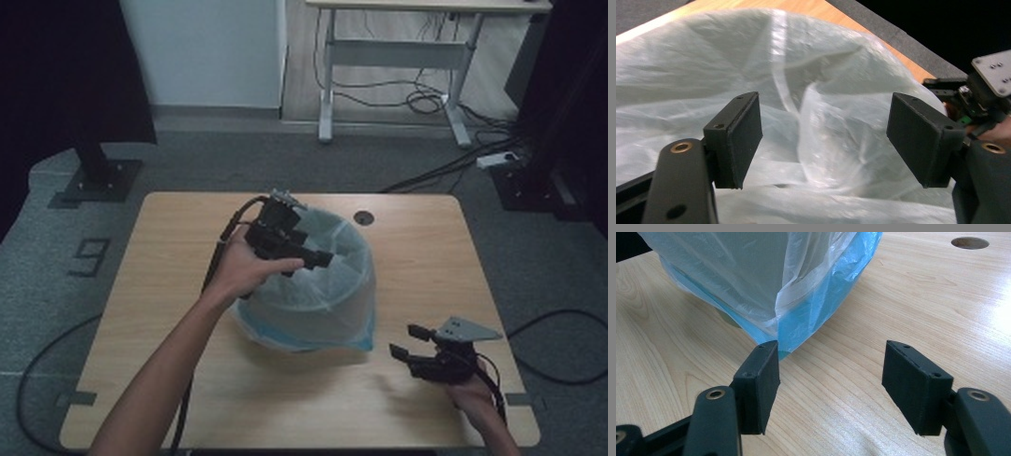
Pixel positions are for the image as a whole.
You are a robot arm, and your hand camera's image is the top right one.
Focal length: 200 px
How much distance separates the camera from the surface at (1008,134)?
A) 49cm B) 28cm
Answer: B)
Does the gap between the lens and the surface at (964,85) exceed 20cm?
A) No B) Yes
Answer: B)
Estimate the distance from the camera to the surface at (986,106).
A) 7cm B) 25cm C) 4cm D) 13cm
Answer: B)
Tell me how far into the scene the surface at (646,11) sits, measured from the camera.
A) 110cm B) 24cm C) 51cm
Answer: A)
Let me check the distance from the surface at (964,85) to the surface at (646,11).
A) 216cm B) 148cm
Answer: B)
Does the camera see the surface at (820,10) from a shorter distance than the surface at (1004,117)?
A) No B) Yes
Answer: A)
